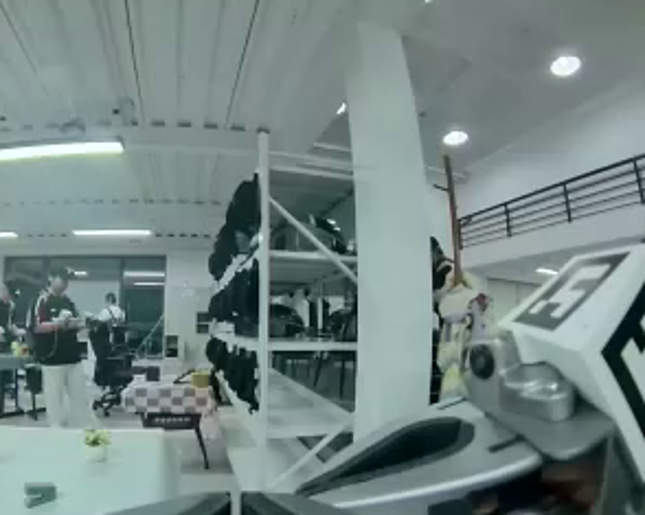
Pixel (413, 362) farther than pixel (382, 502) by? About 4.3 feet.
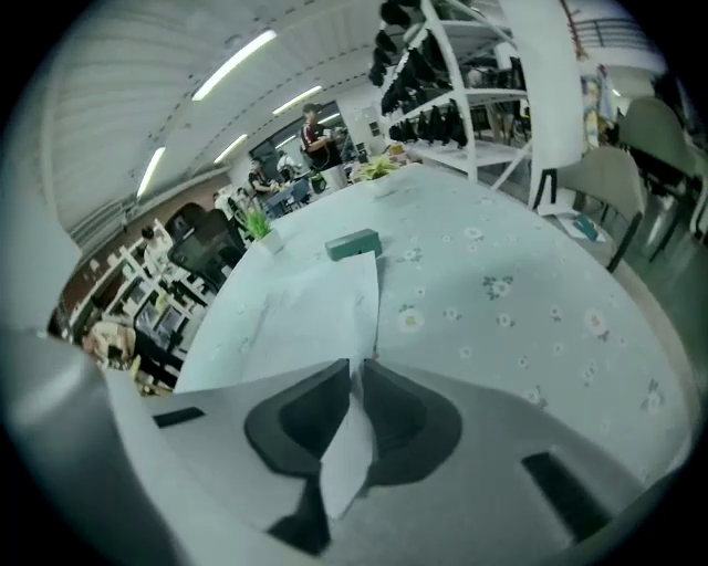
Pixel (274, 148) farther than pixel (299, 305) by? About 13.4 feet.
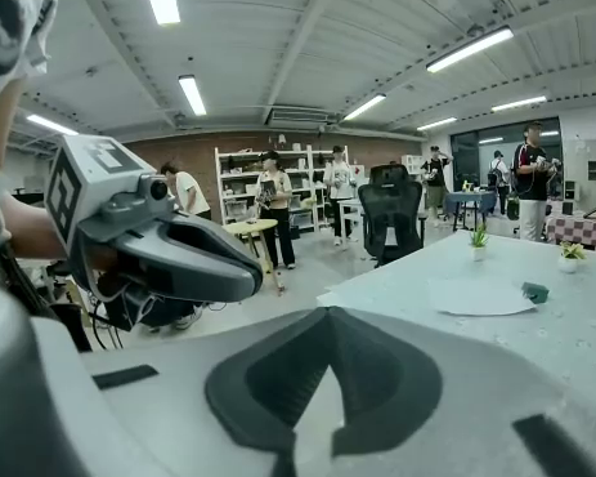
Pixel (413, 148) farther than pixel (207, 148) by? About 3.3 feet.
